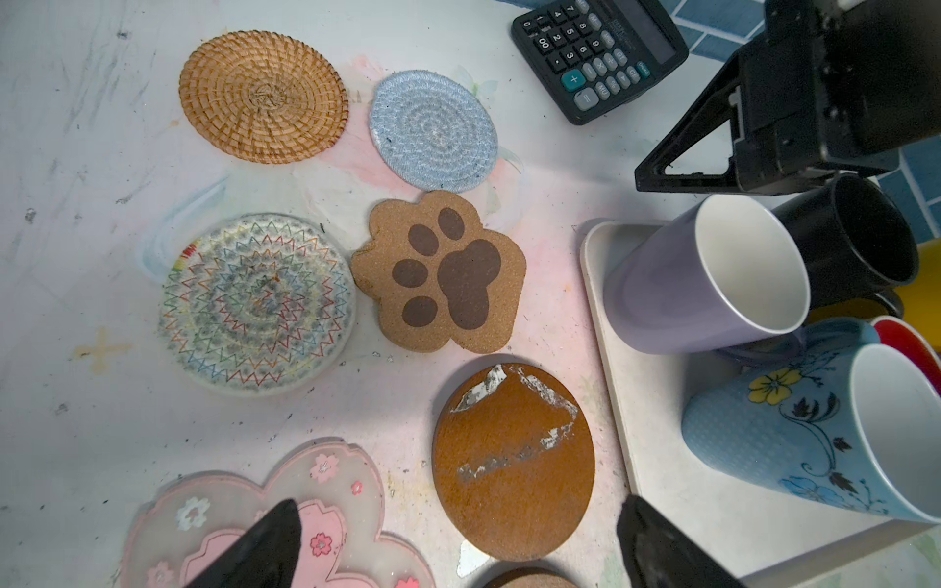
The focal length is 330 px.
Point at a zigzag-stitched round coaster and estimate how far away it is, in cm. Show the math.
Position in the image: (260, 301)
Edge pixels: (219, 227), (295, 384)
Size in pixels = sqrt((295 - 219)^2 + (384 - 227)^2) = 174 px
Real size ≈ 10.2 cm
Depth = focal length * real size / size in pixels = 330 * 10.2 / 174 = 19.3 cm
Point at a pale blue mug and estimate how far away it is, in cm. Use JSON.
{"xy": [821, 427], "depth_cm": 16.7}
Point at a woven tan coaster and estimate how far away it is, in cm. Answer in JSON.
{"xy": [262, 92], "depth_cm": 23.1}
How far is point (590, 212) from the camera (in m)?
0.294
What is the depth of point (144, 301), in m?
0.183
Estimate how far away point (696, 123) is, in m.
0.190
